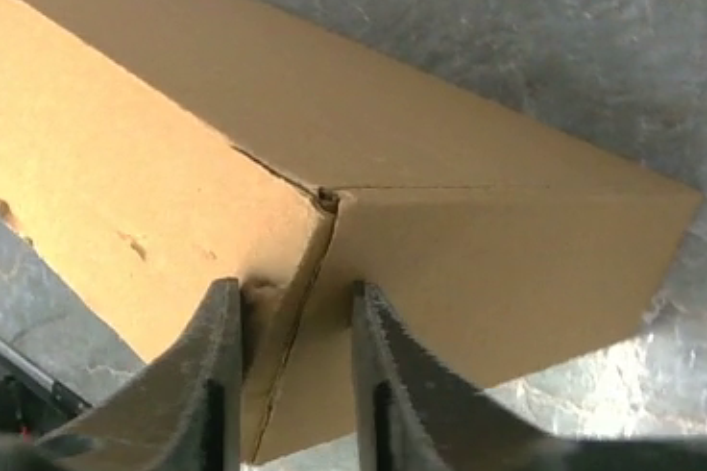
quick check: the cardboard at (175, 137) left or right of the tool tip left
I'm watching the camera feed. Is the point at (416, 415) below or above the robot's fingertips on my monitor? below
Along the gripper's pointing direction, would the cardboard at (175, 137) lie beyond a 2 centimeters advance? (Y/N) Y
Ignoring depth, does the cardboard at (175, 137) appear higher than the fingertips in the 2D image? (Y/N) Y
